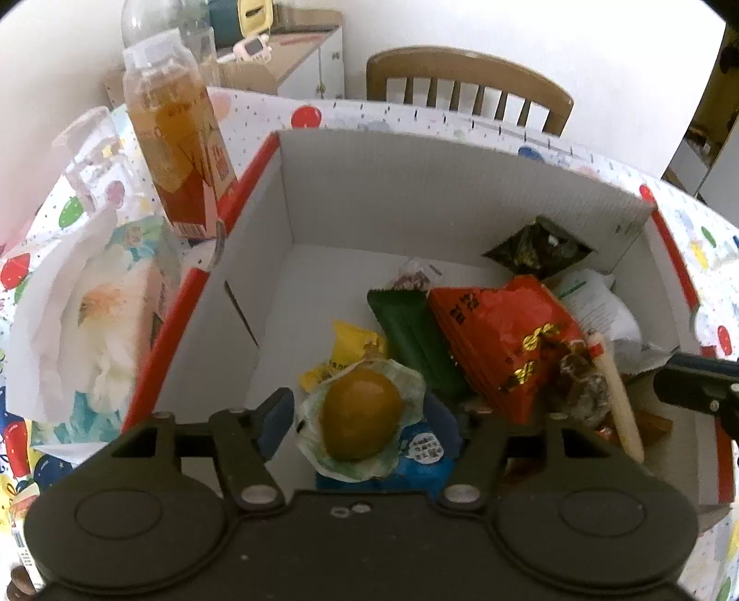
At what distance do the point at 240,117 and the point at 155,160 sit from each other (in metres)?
0.20

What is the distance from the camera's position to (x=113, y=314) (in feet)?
0.49

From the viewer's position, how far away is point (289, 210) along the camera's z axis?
0.25 meters

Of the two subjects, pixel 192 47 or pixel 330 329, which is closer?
pixel 330 329

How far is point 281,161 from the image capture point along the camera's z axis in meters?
0.21

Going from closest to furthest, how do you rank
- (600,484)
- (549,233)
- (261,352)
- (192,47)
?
1. (600,484)
2. (549,233)
3. (261,352)
4. (192,47)

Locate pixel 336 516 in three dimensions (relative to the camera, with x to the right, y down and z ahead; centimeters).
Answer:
(-0.5, 3.6, 5.4)

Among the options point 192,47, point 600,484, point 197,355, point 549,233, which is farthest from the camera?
point 192,47

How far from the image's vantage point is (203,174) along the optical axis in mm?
231

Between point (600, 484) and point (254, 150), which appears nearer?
point (600, 484)

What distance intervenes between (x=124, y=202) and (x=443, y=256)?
0.27 m

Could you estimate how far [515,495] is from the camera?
0.177 feet

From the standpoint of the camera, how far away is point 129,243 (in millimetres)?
184

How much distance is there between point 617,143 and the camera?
0.87 meters

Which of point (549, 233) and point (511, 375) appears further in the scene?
point (549, 233)

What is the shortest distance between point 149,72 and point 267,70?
12.61 inches

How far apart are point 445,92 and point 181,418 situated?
792 mm

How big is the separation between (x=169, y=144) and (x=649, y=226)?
35.3cm

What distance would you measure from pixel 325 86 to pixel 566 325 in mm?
787

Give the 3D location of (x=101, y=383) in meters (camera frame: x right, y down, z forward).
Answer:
(-0.132, 0.034, 0.134)

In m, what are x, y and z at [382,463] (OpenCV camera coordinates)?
(0.008, 0.066, 0.143)

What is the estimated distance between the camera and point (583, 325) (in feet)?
0.61

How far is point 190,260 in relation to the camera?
265mm
